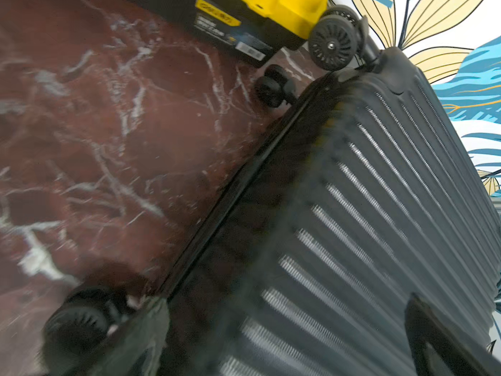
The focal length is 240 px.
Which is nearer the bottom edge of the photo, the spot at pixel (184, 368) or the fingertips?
the spot at pixel (184, 368)

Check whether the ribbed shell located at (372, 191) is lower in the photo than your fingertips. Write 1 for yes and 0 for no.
0

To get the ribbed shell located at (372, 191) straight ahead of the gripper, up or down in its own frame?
down

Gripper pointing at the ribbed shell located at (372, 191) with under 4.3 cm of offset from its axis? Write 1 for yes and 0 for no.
0

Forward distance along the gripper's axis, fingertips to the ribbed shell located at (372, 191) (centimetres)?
11.0 cm

